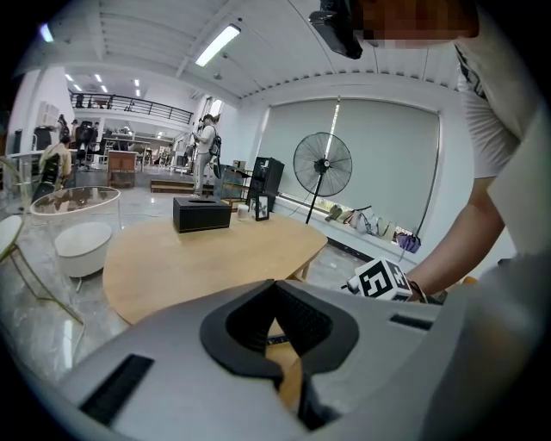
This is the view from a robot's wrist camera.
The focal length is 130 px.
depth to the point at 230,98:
2.87 m
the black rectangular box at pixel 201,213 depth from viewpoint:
0.43 m
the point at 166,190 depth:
2.32 m
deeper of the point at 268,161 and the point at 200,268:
the point at 268,161
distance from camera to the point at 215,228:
0.49 m
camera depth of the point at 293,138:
2.48 m
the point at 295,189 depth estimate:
2.56 m
